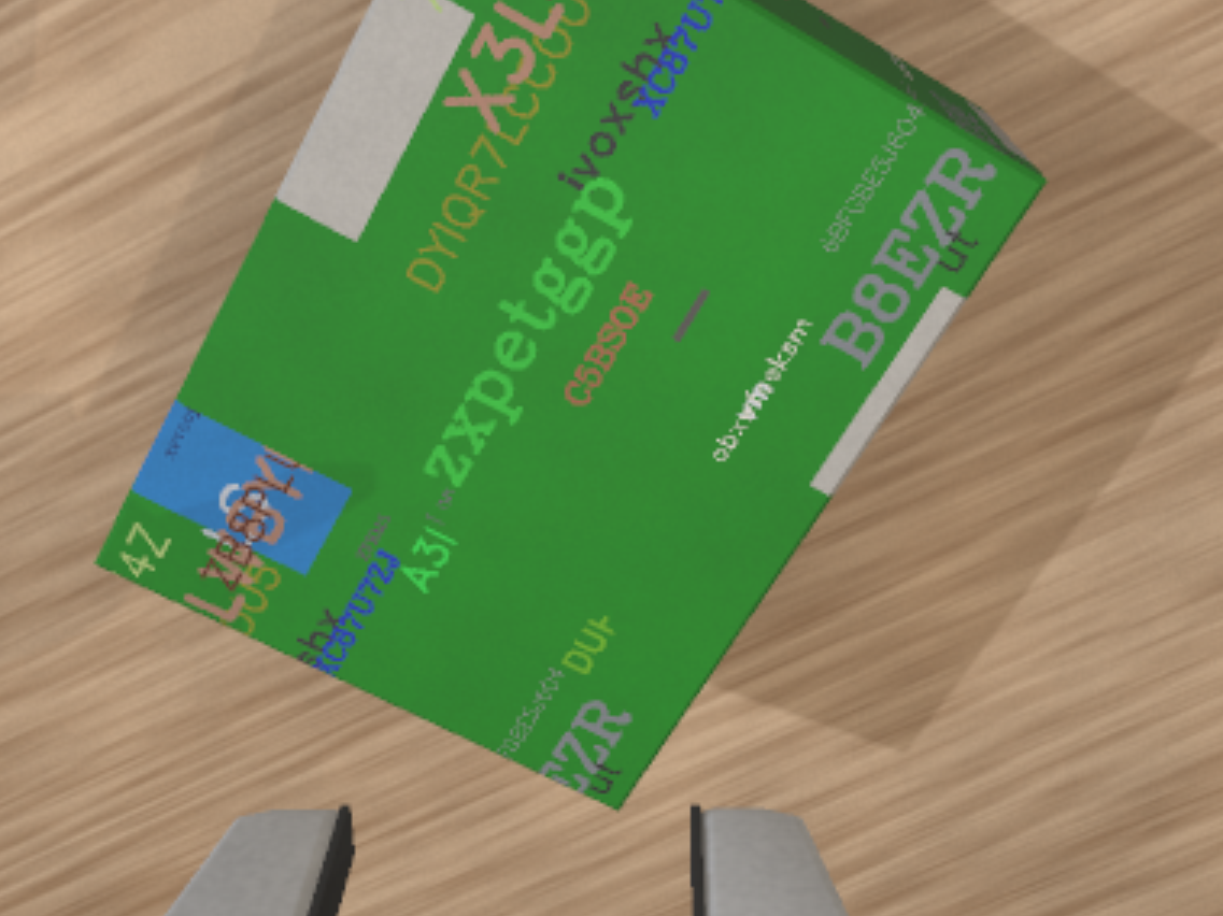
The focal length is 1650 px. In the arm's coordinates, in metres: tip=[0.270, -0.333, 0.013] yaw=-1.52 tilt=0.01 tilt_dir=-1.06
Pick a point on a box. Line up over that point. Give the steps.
Box: at (563, 327)
Going straight down, the gripper lands at: (578, 356)
Offset right in the image ≈ -0.002 m
Offset up in the image ≈ 0.003 m
Image right, in the arm's axes = (cos(yaw), sin(yaw)) = (cos(-1.52), sin(-1.52)) = (0.051, -0.999)
Image up, in the arm's axes = (-sin(yaw), cos(yaw)) = (0.999, 0.051)
Move = offset right · image right + offset up · image up = -0.002 · (0.051, -0.999) + 0.003 · (0.999, 0.051) = (0.003, 0.002) m
Goal = tip + move = (0.270, -0.333) + (0.003, 0.002) = (0.273, -0.331) m
Distance to move = √(0.003² + 0.002²) = 0.004 m
Lined up to begin with (within 0.02 m)? 0.004 < 0.02, so yes
